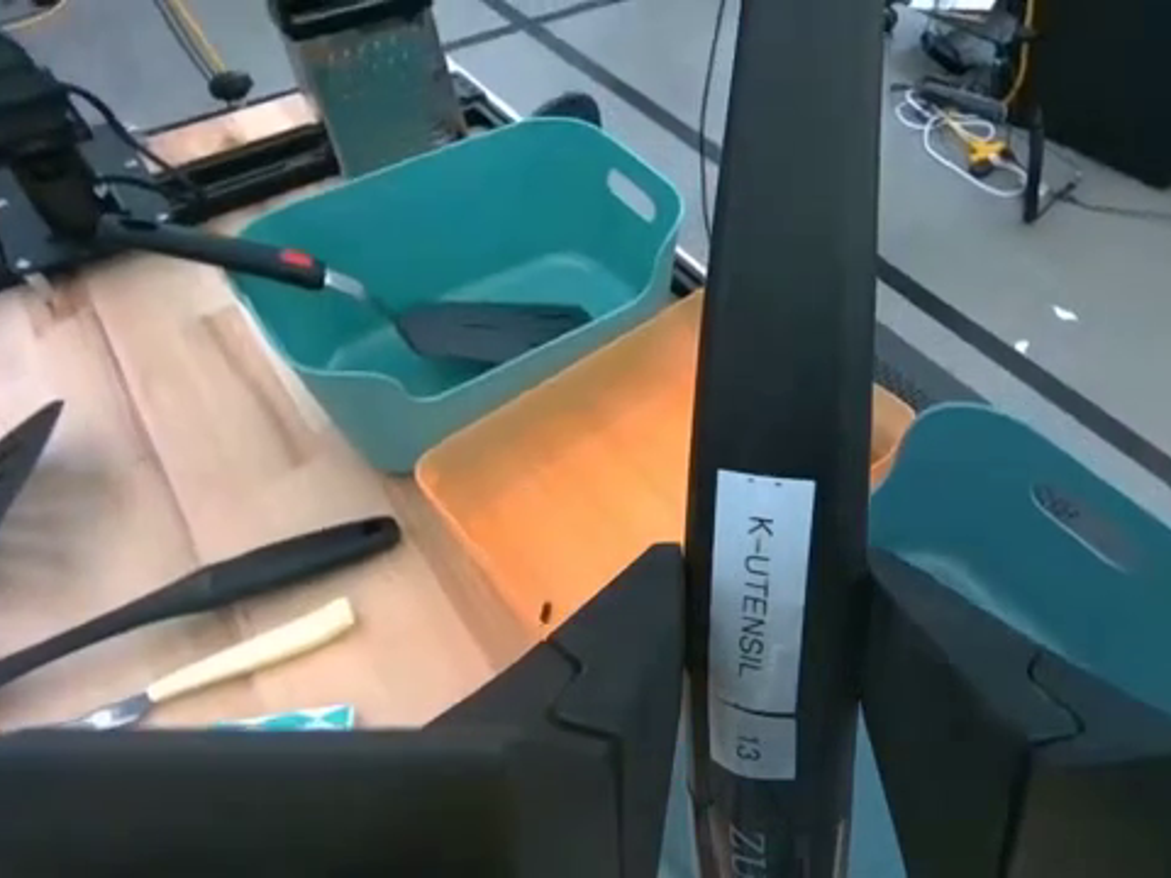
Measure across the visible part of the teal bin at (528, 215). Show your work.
Actual size ≈ 28.6 cm
Edge pixels: (295, 370), (630, 152)
Size in pixels = sqrt((630 - 295)^2 + (370 - 152)^2) = 400 px
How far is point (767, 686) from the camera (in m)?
0.097
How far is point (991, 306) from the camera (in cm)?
193.2
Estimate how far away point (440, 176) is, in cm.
58.0
